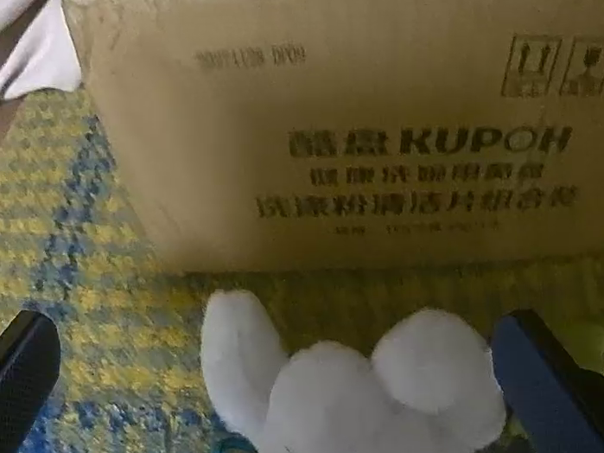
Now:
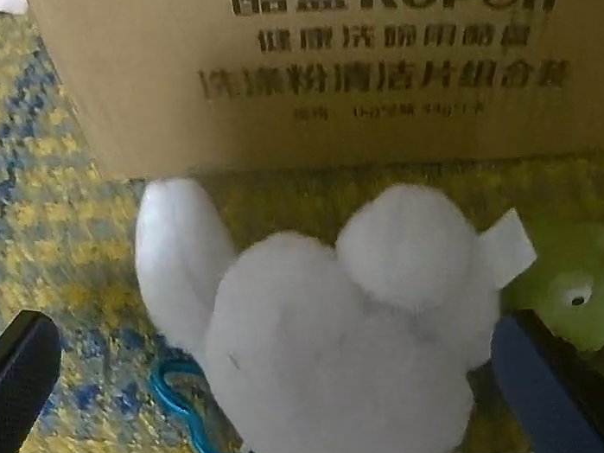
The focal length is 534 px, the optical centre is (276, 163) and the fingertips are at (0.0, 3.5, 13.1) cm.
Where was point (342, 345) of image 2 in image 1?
[374, 437]
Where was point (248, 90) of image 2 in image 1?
[298, 212]
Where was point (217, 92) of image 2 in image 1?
[271, 212]
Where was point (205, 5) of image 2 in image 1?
[265, 147]
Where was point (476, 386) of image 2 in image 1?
out of view
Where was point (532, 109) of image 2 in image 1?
[544, 222]
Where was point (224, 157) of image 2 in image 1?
[272, 260]
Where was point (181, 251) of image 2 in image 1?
[241, 355]
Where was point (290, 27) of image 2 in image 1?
[338, 167]
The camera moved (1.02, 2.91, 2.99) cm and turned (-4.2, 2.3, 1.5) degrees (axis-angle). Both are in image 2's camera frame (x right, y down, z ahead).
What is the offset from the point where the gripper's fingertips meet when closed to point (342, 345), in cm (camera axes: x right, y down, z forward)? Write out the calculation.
In image 1: (374, 437)
Lens distortion: too large to triangulate
Depth by eye ≈ 12.2 cm
Right of the camera ≈ 1.6 cm
Down from the camera ≈ 4.4 cm
From the fingertips = (right, down, depth) - fingertips = (1.6, 4.4, 12.2) - (0.0, 3.5, 13.1) = (1.6, 0.9, -0.9) cm
Is that point where the fingertips would close? yes
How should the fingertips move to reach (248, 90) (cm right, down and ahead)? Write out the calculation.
In image 1: (298, 212)
Lens distortion: small
With the camera's turn undone = (298, 212) rotated by (4.2, -2.3, -1.5) degrees = (277, 172)
Shift in y = 172 - 90 = 82 px
Pixels from centre = 172 - 163 = 9 px
Depth = (focal length * move down - pixels from centre * move ahead) / shift = (534 * 2.91 - 9 * 2.99) / 82 = (1553.94 - 26.91) / 82 = 1527.03 / 82 = 18.6 cm
Right of the camera = (x - centre x) * depth / focal length = (248 - 276) * 18.6 / 534 = -1.0 cm
Down from the camera = (y - centre y) * depth / focal length = (90 - 163) * 18.6 / 534 = -2.5 cm
From the fingertips = (right, down, depth) - fingertips = (-1.0, -2.5, 18.6) - (0.0, 3.5, 13.1) = (-1.0, -6.0, 5.5) cm
Is that point where the fingertips would close? no
